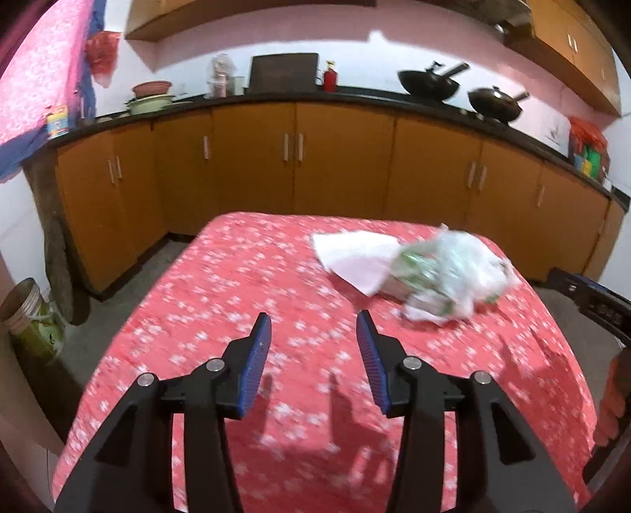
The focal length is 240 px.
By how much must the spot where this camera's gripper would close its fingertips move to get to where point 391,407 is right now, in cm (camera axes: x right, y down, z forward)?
(2.4, 1.2, -6.8)

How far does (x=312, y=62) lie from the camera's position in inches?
42.75

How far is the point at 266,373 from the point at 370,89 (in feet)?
4.838

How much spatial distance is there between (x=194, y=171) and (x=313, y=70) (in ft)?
2.908

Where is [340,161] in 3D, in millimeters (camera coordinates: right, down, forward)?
(97, -370, 895)

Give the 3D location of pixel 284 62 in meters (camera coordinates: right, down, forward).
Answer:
(-0.181, -1.147, 1.093)

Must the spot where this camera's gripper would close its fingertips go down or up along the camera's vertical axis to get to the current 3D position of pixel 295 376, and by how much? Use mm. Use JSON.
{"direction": "down", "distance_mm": 61}

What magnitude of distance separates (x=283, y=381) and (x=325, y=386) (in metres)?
0.033

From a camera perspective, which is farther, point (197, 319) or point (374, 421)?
point (197, 319)

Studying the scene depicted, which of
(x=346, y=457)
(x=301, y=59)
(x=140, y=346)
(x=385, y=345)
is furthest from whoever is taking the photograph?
(x=301, y=59)

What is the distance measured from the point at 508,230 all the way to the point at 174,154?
5.436 feet

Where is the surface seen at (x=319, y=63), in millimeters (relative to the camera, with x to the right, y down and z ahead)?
(26, -1139, 1102)

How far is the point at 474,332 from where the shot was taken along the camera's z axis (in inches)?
8.43

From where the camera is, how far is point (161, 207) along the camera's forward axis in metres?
1.128

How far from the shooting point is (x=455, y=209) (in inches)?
35.71

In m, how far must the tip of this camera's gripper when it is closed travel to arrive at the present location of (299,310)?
0.114

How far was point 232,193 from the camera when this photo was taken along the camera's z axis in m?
1.035

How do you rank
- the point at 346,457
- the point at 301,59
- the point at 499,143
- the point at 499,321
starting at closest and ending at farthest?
the point at 346,457 → the point at 499,321 → the point at 499,143 → the point at 301,59

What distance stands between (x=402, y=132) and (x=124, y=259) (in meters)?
1.352

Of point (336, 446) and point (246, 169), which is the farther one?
point (246, 169)

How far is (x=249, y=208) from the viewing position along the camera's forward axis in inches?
42.00

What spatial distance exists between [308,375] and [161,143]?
1264 millimetres

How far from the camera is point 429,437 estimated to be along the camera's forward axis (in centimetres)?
4.5

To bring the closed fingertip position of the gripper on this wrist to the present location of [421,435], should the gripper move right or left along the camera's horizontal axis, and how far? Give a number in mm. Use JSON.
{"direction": "right", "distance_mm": 28}

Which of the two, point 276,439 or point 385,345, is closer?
point 385,345

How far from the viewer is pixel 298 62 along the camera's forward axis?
3.574 ft

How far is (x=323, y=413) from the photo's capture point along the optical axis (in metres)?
0.151
